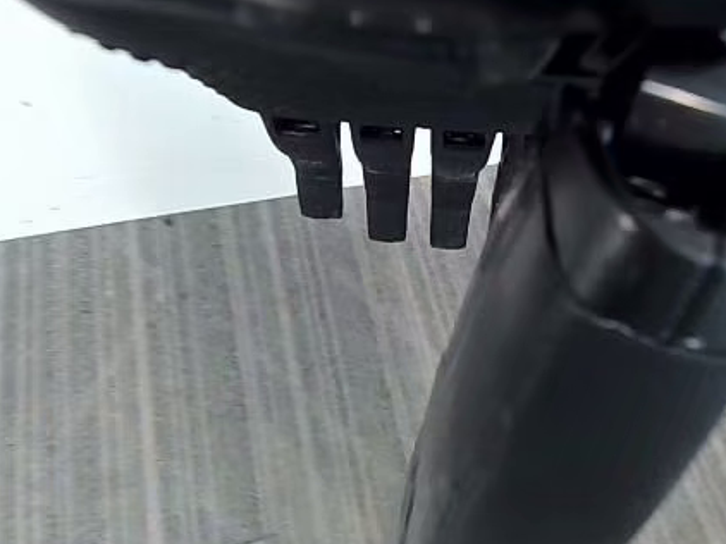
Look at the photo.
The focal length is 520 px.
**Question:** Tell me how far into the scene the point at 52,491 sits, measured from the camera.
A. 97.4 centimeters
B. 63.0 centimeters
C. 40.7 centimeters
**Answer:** B

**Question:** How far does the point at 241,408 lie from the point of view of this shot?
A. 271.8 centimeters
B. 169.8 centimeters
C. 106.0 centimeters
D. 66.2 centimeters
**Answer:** D

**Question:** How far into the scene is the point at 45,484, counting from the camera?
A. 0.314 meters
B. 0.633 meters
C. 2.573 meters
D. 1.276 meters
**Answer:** B

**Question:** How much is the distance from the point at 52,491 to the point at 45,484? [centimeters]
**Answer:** 1.1 centimeters

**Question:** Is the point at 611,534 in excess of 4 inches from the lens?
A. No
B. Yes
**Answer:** A

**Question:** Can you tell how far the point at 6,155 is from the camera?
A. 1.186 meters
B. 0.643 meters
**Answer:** B

